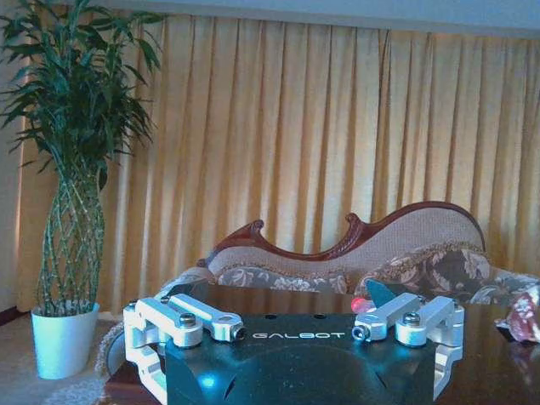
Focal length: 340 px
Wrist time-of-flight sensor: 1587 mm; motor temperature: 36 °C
How far is the tabletop at (498, 364) from where the picture was taken?
Answer: 1.7 ft
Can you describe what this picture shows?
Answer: A robot gripper is in front of a dark wooden table, with an ornate sofa, long yellowish curtains and a tall potted plant behind it.
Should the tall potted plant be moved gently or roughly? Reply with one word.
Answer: Gently
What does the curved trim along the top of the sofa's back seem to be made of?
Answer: Dark carved wood
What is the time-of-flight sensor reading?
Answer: 1587 mm
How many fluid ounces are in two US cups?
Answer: There are 16 US fluid ounces in two US cups.
